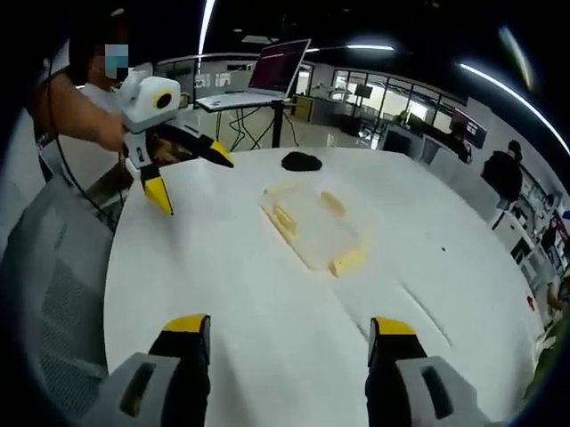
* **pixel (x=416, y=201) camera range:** 42.6 cm
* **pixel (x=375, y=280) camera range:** 23.1 cm
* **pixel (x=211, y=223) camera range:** 27.6 cm
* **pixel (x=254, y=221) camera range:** 29.0 cm
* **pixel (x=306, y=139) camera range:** 286.7 cm
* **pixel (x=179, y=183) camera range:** 34.9 cm
